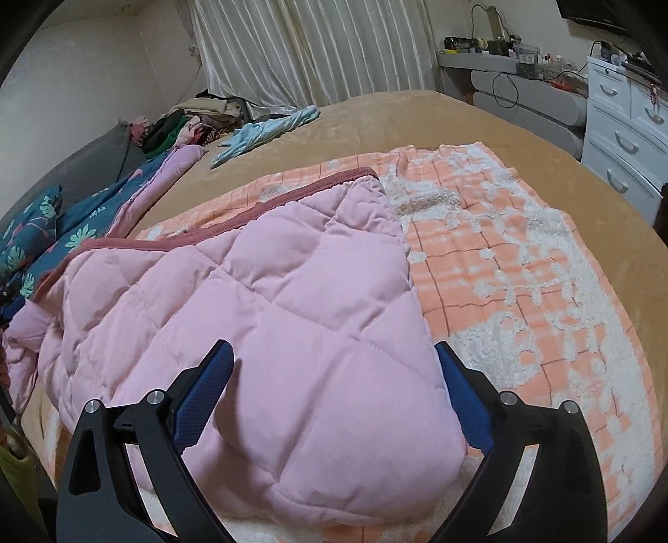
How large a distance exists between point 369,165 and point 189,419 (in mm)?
471

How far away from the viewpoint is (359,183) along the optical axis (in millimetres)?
186

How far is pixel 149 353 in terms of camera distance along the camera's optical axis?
132 millimetres

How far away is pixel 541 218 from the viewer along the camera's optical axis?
9.81 inches

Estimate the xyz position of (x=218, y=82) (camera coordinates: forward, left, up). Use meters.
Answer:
(1.802, 1.110, 1.872)

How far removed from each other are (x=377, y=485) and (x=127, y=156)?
2.284 metres

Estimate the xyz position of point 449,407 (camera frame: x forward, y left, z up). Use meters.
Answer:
(0.086, -0.047, -0.054)

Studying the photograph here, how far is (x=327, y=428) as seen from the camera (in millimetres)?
92

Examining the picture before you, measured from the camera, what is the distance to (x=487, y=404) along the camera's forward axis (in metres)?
0.064

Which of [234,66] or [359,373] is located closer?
[359,373]

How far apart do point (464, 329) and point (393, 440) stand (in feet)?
0.487

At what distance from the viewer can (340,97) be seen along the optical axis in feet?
6.831

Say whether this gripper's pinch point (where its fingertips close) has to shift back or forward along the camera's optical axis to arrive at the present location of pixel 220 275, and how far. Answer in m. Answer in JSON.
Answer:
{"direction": "forward", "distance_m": 0.044}

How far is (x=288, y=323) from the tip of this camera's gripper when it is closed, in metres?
0.027

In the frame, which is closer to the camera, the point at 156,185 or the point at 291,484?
the point at 291,484

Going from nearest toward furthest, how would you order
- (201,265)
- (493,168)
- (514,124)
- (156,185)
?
(201,265) < (493,168) < (156,185) < (514,124)

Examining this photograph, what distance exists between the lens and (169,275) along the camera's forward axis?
0.553ft

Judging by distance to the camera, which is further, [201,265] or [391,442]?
[201,265]

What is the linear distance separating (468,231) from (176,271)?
0.306 m

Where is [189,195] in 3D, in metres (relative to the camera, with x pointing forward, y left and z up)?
(0.751, 0.490, 0.269)

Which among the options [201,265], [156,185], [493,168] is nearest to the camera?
[201,265]

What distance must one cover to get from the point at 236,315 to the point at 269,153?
0.769 m

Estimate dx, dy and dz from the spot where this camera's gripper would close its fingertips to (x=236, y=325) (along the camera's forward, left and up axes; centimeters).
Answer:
(1.1, 5.7, 0.7)

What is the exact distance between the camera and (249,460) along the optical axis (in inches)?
3.62

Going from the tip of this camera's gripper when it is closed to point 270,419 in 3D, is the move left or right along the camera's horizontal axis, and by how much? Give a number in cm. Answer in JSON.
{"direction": "left", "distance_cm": 2.9}

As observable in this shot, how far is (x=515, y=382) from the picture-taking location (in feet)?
0.486

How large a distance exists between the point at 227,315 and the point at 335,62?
261.0cm
